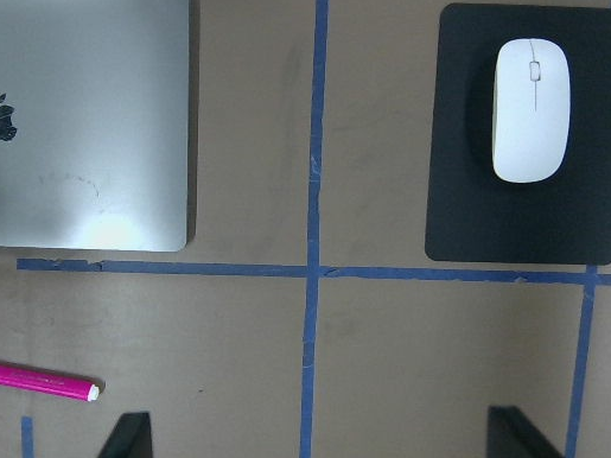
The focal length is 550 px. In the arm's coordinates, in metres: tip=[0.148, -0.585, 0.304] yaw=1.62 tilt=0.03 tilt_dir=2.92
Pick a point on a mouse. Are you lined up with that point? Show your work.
Mouse: at (533, 112)
Spot straight below the gripper: (289, 268)
Offset right in the image: about 0.187 m
Offset up in the image: about 0.121 m
Image right, in the arm's axes = (cos(yaw), sin(yaw)) = (cos(1.62), sin(1.62)) = (-0.049, 0.999)
Image up, in the arm's axes = (-sin(yaw), cos(yaw)) = (-0.999, -0.049)
Move = offset right * image right + offset up * image up = 0.187 * (-0.049, 0.999) + 0.121 * (-0.999, -0.049) = (-0.130, 0.181) m
Target = tip + move = (0.148, -0.585) + (-0.130, 0.181) = (0.018, -0.404) m
Distance to move = sqrt((-0.130)^2 + 0.181^2) = 0.223 m
Lined up (within 0.02 m)? 0.223 >= 0.02, so no
